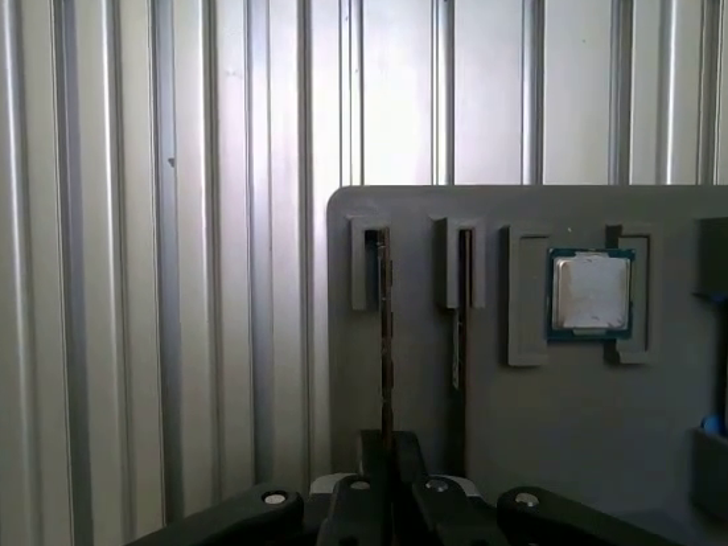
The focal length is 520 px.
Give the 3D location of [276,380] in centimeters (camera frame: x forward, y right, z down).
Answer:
(22.2, -3.8, 4.6)

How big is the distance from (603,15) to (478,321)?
142mm

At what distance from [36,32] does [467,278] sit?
20.3cm

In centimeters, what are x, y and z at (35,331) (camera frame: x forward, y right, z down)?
(21.5, -14.0, 2.5)

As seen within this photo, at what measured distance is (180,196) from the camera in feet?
0.716

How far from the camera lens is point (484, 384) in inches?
8.69

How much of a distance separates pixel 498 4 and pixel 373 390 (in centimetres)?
17.2

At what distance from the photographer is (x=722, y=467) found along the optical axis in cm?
21.3

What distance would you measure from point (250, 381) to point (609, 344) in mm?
154

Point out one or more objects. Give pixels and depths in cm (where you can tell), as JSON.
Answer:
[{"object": "gray tray", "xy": [560, 414], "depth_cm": 22.4}, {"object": "desk", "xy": [126, 295], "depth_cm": 21.8}, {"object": "processor chip", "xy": [589, 295], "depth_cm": 21.1}, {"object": "ram", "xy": [385, 347]}]

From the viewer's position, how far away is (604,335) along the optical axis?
214 mm

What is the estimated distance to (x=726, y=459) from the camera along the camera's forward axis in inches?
8.31

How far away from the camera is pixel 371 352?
0.715 feet

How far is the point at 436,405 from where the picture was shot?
0.220 m

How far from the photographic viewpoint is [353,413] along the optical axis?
21.9 centimetres
